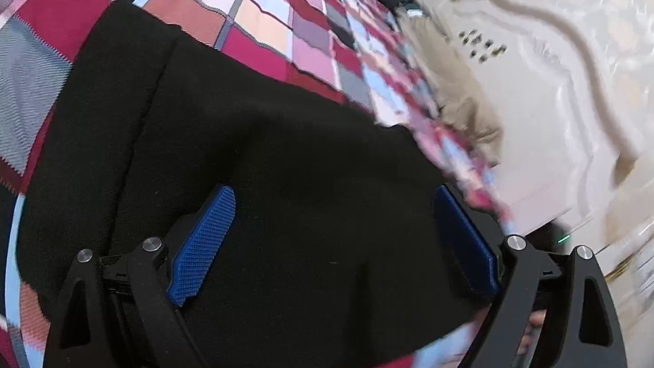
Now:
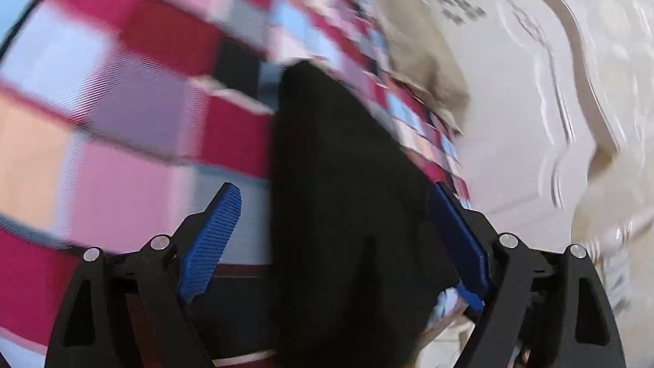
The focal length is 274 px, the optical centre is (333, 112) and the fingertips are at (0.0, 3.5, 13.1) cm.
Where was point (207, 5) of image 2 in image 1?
[331, 76]
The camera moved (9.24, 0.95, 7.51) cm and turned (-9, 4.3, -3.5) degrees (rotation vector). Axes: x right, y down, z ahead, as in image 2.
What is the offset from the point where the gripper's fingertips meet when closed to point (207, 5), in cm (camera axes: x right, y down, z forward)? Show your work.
In image 1: (331, 76)
Lens distortion: too large to triangulate
Depth: about 21.5 cm
Right of the camera: about -11.4 cm
Down from the camera: about -9.7 cm
From the fingertips = (right, down, depth) - fingertips = (-11.4, -9.7, 21.5) - (0.0, 3.5, 13.1) = (-11.4, -13.2, 8.4) cm
Between the fingers? no
